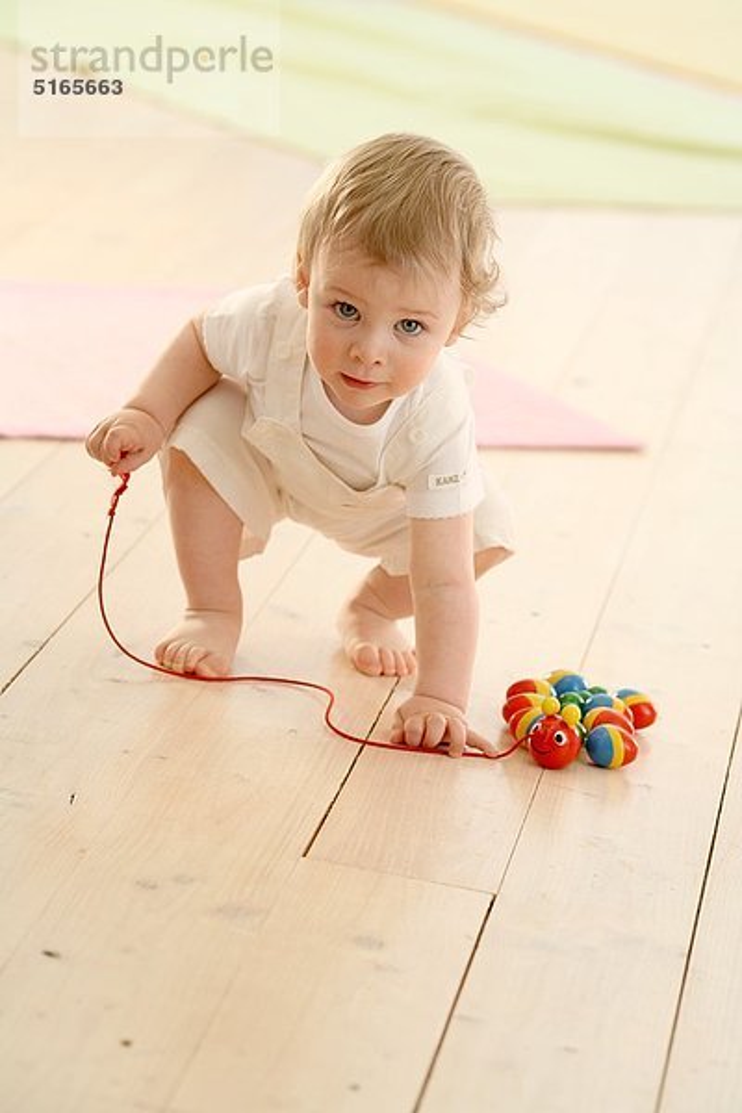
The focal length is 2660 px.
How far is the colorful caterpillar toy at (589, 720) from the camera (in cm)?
183.5
